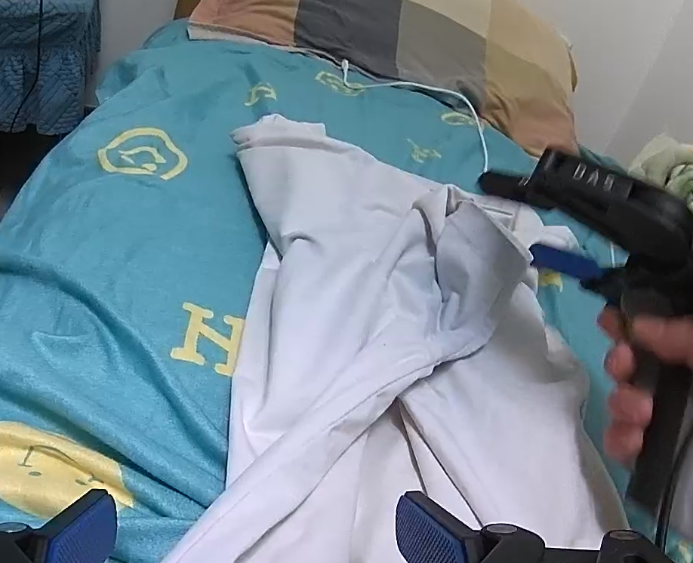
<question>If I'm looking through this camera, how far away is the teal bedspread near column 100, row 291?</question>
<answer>Roughly 292 millimetres.</answer>
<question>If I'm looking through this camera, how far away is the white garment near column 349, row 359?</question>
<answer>Roughly 284 millimetres.</answer>
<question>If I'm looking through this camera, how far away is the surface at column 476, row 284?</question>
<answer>Roughly 342 millimetres.</answer>
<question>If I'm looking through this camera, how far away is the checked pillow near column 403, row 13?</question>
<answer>Roughly 887 millimetres.</answer>
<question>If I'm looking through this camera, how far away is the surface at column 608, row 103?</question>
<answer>Roughly 1306 millimetres.</answer>
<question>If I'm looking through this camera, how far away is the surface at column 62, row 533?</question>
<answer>Roughly 91 millimetres.</answer>
